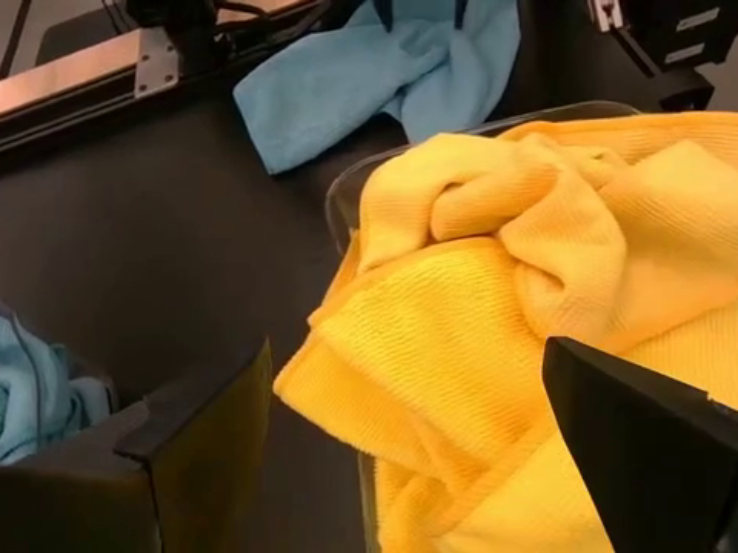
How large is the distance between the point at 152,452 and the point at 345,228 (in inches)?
13.09

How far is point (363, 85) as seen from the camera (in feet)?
1.319

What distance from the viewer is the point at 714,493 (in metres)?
0.062

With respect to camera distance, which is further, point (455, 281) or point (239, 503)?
point (455, 281)

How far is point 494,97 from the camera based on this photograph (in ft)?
1.291

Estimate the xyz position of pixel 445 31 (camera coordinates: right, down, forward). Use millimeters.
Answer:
(60, -194, 394)

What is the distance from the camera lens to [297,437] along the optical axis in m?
0.312

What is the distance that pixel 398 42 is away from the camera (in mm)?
400

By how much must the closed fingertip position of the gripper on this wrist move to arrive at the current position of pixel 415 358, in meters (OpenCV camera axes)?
(0.007, 0.008, 0.064)

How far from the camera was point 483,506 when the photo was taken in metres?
0.155

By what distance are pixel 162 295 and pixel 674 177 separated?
1.192 feet

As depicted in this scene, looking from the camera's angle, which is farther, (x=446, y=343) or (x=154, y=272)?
(x=154, y=272)

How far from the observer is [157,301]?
0.397 m

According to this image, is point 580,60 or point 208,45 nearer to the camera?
point 580,60

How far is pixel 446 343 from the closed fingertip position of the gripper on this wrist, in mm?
64

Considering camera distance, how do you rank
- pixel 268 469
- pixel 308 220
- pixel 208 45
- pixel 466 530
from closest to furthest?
1. pixel 466 530
2. pixel 268 469
3. pixel 308 220
4. pixel 208 45

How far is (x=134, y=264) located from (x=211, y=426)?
0.394 metres

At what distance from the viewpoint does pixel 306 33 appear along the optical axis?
1.679ft

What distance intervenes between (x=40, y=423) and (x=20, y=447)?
0.058ft

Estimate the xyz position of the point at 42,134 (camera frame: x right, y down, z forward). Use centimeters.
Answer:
(-36.0, -15.7, 54.2)

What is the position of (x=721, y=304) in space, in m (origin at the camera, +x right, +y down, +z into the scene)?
(0.112, 0.009, 0.157)

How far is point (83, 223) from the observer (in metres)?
0.469

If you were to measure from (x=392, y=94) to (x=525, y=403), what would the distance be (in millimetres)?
301

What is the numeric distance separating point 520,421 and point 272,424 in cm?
19.9

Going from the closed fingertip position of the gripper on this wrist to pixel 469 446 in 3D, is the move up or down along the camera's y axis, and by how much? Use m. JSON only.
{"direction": "down", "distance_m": 0.036}

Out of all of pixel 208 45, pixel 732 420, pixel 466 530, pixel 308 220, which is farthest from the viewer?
pixel 208 45

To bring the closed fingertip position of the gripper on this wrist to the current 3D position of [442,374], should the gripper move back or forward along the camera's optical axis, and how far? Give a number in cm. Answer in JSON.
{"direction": "forward", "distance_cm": 6.1}
